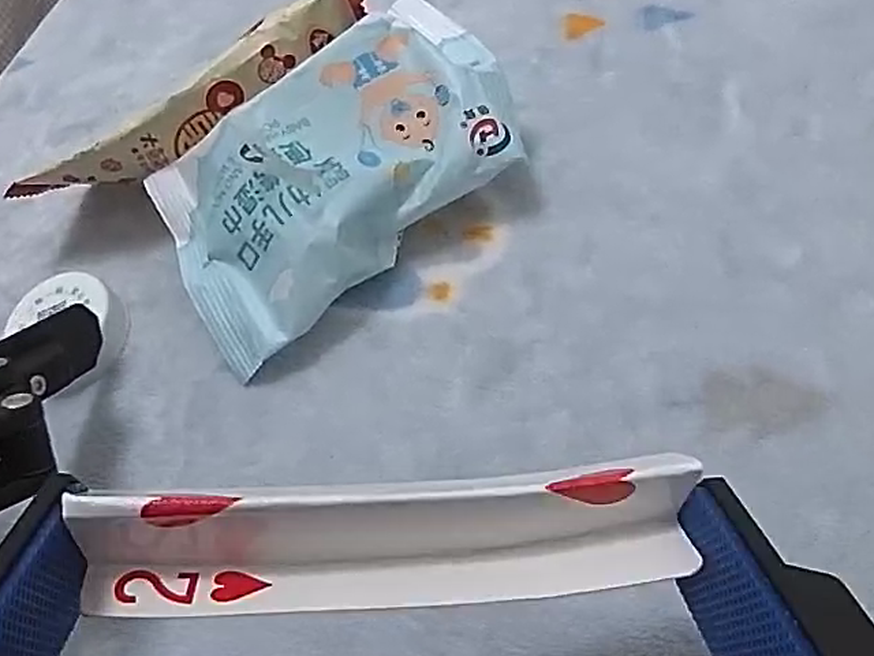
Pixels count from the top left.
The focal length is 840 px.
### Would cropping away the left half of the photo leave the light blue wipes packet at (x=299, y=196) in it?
No

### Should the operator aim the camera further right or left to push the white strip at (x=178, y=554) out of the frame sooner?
Right

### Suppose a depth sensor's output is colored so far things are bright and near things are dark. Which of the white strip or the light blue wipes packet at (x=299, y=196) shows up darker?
The white strip

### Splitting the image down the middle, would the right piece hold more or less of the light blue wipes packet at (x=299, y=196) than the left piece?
Less

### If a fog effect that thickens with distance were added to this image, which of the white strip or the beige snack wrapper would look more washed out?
The beige snack wrapper

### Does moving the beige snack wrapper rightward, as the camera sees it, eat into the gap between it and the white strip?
No

